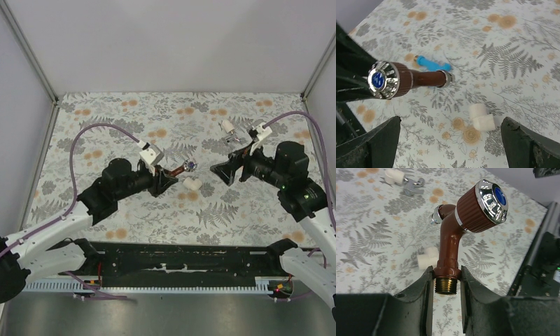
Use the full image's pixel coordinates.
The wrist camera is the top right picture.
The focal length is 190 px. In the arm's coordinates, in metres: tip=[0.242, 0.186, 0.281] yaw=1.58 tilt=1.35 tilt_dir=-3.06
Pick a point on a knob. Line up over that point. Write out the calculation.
Knob: pixel (383, 81)
Where the gripper would land: (490, 164)
Gap right in the picture ≈ -0.063 m
Gap up in the picture ≈ 0.044 m
Picture right, in the arm's axes = (cos(yaw), sin(yaw)) = (cos(1.58), sin(1.58)) = (-0.009, 1.000)
Picture up, in the arm's axes = (-sin(yaw), cos(yaw)) = (-1.000, -0.009)
Move = gap right × picture right + gap up × picture up = -0.063 × (-0.009, 1.000) + 0.044 × (-1.000, -0.009) = (-0.043, -0.063) m
Goal = tip + move = (0.242, 0.186) + (-0.043, -0.063) = (0.199, 0.123) m
Length of the move = √((-0.043)² + (-0.063)²) = 0.076 m
Lined up before the move (within 0.02 m)? 0.076 ≥ 0.02, so no
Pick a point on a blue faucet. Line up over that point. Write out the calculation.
Blue faucet: pixel (430, 61)
Where the gripper would land: (490, 164)
Gap right in the picture ≈ -0.129 m
Gap up in the picture ≈ 0.260 m
Picture right, in the arm's axes = (cos(yaw), sin(yaw)) = (cos(1.58), sin(1.58)) = (-0.009, 1.000)
Picture up, in the arm's axes = (-sin(yaw), cos(yaw)) = (-1.000, -0.009)
Move = gap right × picture right + gap up × picture up = -0.129 × (-0.009, 1.000) + 0.260 × (-1.000, -0.009) = (-0.259, -0.131) m
Goal = tip + move = (0.242, 0.186) + (-0.259, -0.131) = (-0.017, 0.055) m
Length of the move = √((-0.259)² + (-0.131)²) = 0.290 m
Lined up before the move (within 0.02 m)? 0.290 ≥ 0.02, so no
